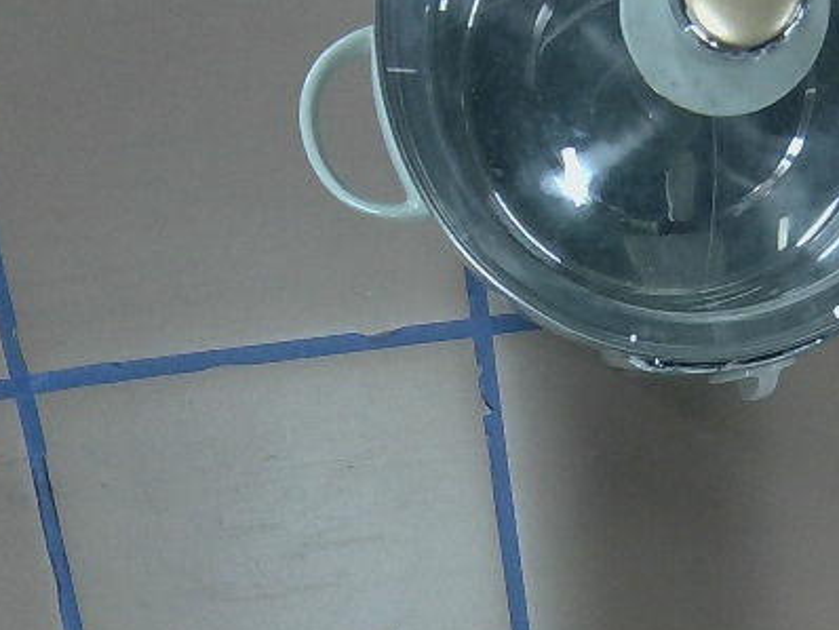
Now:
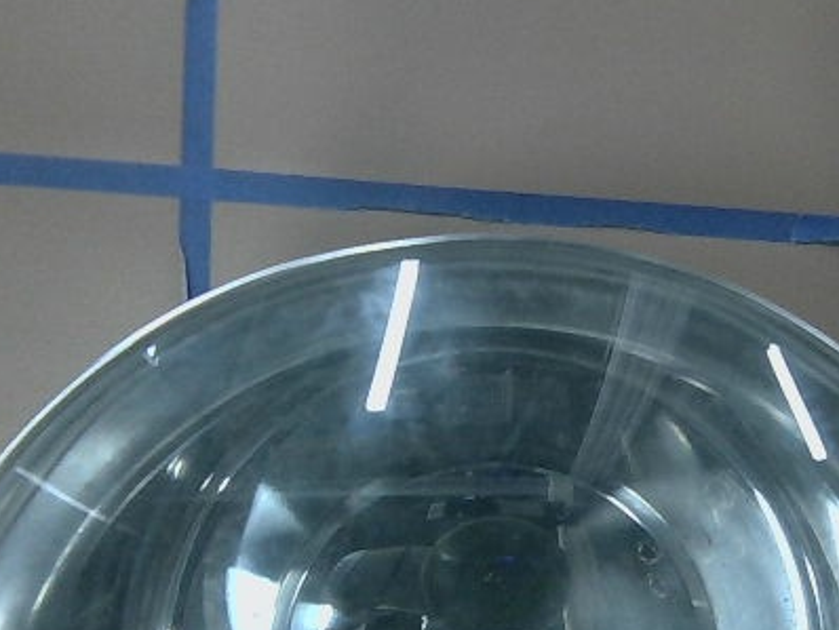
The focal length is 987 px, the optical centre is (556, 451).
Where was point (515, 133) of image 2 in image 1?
out of view
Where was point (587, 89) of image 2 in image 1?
out of view
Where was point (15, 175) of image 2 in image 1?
out of view
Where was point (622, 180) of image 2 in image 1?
out of view
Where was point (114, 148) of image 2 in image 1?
out of view
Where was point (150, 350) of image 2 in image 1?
out of view
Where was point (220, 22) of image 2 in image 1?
out of view
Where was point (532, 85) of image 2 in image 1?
out of view
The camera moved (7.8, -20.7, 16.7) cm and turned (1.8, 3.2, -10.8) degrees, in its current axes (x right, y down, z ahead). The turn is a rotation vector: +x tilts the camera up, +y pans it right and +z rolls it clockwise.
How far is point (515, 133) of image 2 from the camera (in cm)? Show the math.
Match in image 1: out of view, so can't triangulate
Estimated depth ≈ 30.9 cm
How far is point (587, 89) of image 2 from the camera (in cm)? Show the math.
Match in image 1: out of view, so can't triangulate
Estimated depth ≈ 30.8 cm
